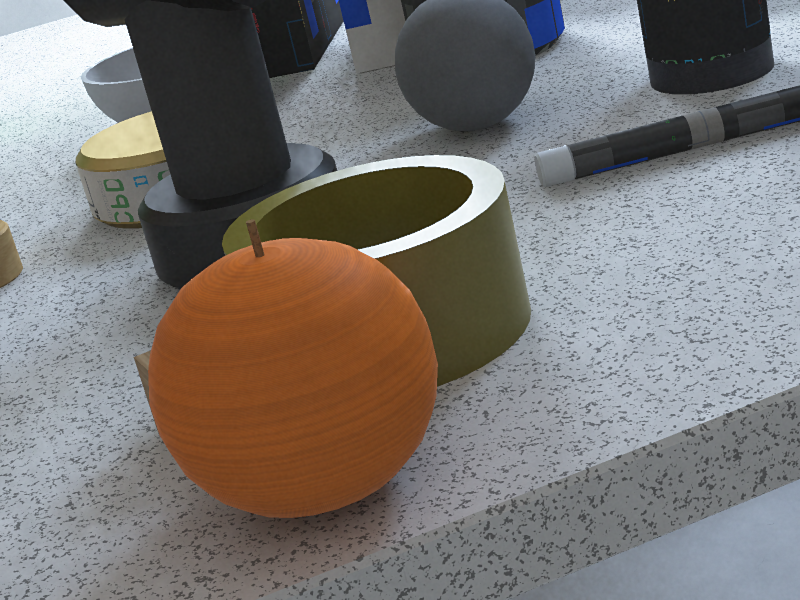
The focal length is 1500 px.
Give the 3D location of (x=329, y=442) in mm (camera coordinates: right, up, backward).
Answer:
(-18, -37, -384)

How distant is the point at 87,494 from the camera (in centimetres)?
46.3

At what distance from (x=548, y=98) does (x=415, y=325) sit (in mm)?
360

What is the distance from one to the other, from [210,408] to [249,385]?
0.013 meters

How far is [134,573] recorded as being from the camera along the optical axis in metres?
0.414

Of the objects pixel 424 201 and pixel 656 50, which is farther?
pixel 656 50

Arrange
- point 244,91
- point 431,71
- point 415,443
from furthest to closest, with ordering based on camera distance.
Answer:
1. point 431,71
2. point 244,91
3. point 415,443

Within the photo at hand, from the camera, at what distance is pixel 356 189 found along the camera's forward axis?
54.0 centimetres

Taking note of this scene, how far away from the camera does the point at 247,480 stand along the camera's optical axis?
390 mm

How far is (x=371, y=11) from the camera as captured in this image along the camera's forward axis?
2.802ft

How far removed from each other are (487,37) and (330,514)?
32.0 cm

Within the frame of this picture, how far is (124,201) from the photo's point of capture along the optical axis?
687 mm

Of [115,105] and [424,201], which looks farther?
[115,105]

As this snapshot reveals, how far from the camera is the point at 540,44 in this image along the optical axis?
2.661 feet

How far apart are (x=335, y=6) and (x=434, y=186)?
0.486m

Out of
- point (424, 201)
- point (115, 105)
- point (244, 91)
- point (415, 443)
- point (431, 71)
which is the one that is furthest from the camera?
point (115, 105)

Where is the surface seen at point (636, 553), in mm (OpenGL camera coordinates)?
(257, -275, -1627)

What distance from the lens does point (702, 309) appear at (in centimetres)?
48.6

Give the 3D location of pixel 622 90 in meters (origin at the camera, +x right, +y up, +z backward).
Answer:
(0.108, 0.101, -0.725)

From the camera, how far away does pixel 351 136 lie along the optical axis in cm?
75.6

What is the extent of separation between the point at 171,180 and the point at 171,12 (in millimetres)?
88

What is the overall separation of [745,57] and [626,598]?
0.970 metres

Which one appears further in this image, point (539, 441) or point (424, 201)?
point (424, 201)
